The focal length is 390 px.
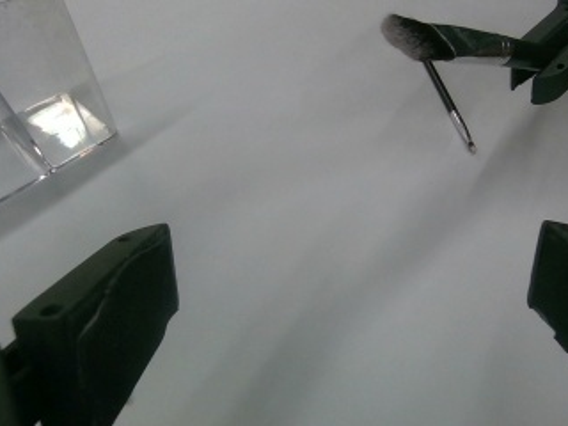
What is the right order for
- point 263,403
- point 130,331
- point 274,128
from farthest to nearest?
1. point 274,128
2. point 263,403
3. point 130,331

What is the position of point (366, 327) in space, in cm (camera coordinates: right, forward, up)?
(3.8, 17.6, -5.3)

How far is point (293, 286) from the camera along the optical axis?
0.186m

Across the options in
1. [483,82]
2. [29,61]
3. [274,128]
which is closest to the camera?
[29,61]

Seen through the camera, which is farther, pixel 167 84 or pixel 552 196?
pixel 167 84

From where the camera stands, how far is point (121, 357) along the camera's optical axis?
7.2cm

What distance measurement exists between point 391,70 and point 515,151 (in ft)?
0.360

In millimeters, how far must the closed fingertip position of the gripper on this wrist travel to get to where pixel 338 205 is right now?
105

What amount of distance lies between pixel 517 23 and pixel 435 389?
1.133 ft

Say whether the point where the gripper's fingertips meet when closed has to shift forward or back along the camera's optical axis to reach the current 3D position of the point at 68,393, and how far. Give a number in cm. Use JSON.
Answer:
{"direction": "back", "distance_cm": 5.1}

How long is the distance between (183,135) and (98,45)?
0.115 m

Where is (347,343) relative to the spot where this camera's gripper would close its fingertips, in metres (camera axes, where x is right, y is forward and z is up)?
(0.010, 0.059, -0.051)

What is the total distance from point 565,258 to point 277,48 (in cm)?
27.0

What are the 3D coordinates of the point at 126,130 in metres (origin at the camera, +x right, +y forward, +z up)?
(-0.095, 0.242, 0.050)

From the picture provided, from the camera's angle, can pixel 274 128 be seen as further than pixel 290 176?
Yes

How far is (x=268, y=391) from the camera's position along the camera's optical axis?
0.522 feet

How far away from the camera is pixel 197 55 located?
0.949 ft

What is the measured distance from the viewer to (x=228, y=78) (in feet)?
0.902

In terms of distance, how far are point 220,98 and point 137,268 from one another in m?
0.206

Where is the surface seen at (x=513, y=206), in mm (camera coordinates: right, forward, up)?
(138, 219, 4)

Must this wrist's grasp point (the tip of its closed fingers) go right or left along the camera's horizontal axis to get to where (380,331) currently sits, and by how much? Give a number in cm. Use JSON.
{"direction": "right", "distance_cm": 2.6}

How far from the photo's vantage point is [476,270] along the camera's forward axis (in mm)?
194

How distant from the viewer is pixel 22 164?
0.667 ft

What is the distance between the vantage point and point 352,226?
0.681 feet

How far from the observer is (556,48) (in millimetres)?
183

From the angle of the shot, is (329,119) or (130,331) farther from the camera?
(329,119)

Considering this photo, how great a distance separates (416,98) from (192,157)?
16.3 centimetres
